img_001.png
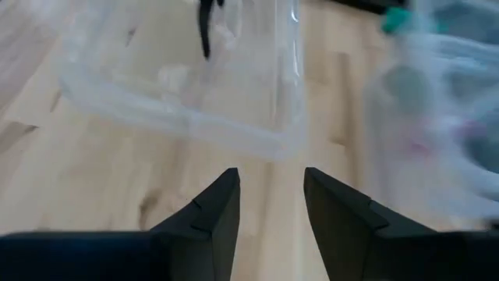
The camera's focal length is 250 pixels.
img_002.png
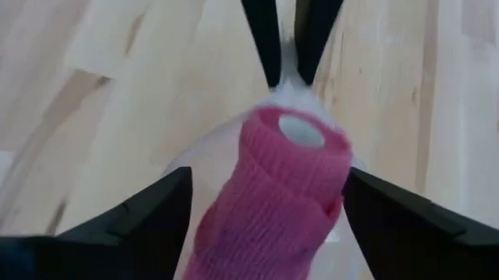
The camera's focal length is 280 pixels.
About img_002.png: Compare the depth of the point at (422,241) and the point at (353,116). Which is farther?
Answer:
point at (353,116)
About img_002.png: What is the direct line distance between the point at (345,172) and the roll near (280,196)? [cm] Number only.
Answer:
2.2
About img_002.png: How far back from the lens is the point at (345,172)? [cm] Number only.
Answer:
8.8
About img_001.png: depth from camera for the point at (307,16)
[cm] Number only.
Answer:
44.9
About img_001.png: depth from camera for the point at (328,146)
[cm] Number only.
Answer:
33.8
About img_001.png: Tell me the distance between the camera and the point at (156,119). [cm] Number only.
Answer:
31.3
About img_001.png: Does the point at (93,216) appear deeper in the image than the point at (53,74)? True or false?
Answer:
False.
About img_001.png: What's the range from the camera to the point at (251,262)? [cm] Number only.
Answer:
26.0
